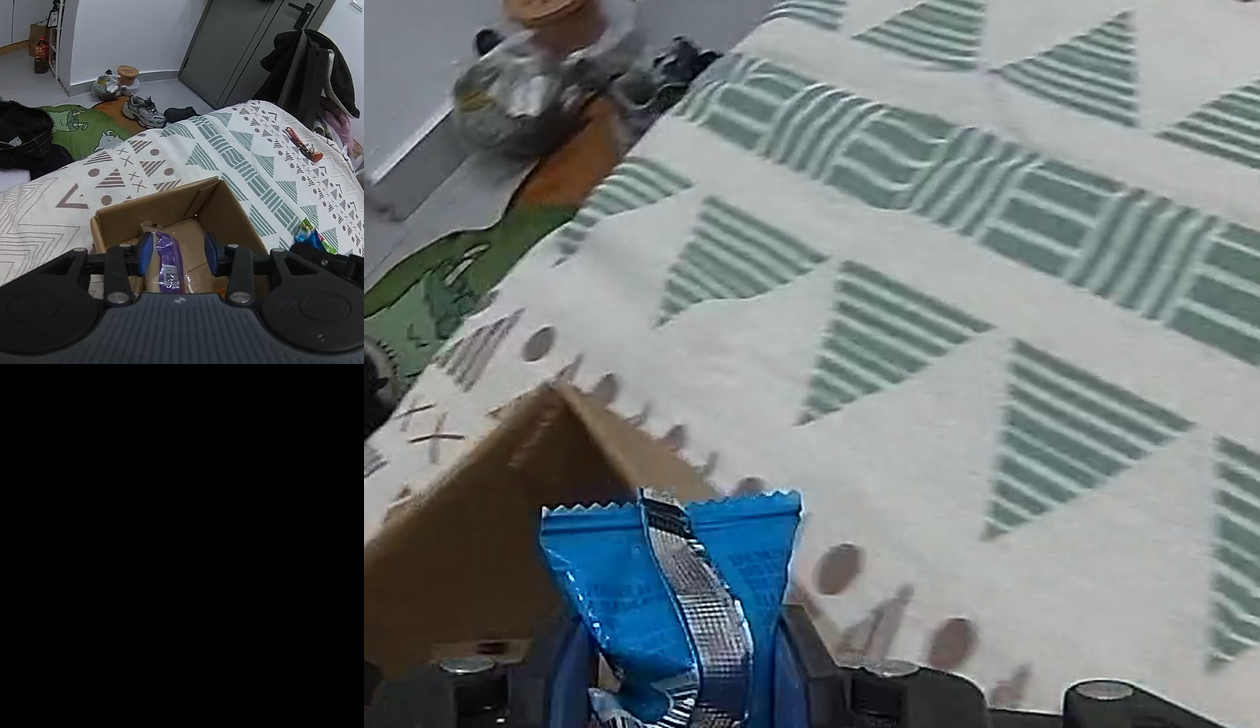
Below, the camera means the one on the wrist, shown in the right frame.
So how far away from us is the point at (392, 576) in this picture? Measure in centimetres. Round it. 27 centimetres
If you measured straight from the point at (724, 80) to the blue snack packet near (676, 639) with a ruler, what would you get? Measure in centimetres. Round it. 42 centimetres
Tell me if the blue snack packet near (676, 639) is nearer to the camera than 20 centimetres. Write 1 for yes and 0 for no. 1
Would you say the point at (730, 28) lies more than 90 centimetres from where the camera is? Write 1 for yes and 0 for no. 1
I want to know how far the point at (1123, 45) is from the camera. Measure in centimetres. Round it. 42 centimetres
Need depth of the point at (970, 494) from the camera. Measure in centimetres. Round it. 32 centimetres
